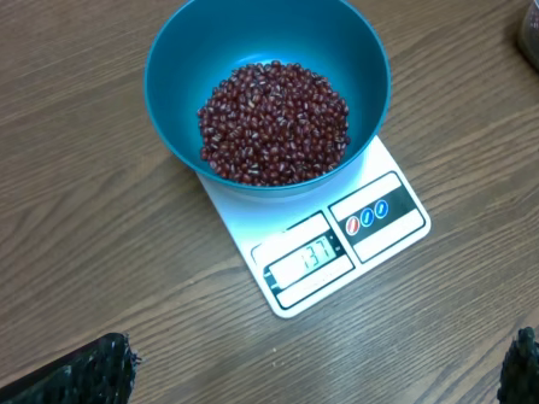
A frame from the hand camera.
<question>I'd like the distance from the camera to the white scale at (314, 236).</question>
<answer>32.1 centimeters</answer>
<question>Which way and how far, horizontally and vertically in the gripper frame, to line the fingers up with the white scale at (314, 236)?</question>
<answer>left: 0.8 centimeters and down: 8.3 centimeters</answer>
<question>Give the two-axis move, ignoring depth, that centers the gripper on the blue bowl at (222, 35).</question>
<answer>left: 8.2 centimeters and up: 6.6 centimeters</answer>
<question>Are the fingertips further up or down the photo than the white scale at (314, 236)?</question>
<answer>down</answer>
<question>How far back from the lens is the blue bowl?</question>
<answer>31.4 centimeters</answer>
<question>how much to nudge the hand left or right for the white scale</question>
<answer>left: 0.8 centimeters</answer>
